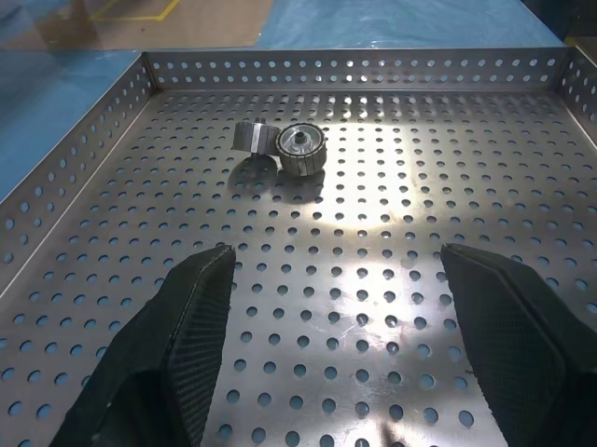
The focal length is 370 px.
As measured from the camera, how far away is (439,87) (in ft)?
1.101

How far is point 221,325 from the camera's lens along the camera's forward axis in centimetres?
8.9

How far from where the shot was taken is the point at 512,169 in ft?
0.848

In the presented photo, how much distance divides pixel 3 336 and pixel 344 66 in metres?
0.328

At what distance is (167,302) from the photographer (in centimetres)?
7.1

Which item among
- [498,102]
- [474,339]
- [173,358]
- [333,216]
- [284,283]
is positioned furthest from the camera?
[498,102]

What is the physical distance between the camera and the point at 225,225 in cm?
24.1

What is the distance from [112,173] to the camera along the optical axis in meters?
0.289

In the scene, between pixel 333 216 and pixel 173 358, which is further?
pixel 333 216

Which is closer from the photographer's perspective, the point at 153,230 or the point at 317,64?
the point at 153,230

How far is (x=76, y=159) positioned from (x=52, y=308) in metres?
0.121

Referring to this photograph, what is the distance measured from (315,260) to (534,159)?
7.22 inches

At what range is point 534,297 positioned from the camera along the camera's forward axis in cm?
6.9

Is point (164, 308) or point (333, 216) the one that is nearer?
point (164, 308)

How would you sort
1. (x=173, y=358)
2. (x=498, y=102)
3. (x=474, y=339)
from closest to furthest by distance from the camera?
(x=173, y=358) < (x=474, y=339) < (x=498, y=102)

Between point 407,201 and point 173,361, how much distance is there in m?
0.211

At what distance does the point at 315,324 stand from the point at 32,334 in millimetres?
154

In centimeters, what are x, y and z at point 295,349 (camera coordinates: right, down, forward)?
(-0.2, 6.1, 17.9)

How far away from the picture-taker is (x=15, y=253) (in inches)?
8.83

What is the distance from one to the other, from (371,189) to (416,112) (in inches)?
4.30

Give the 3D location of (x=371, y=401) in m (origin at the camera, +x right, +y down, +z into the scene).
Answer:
(0.032, 0.078, 0.161)

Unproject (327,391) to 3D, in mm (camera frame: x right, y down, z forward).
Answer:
(13, 75, 165)

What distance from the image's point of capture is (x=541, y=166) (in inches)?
10.30
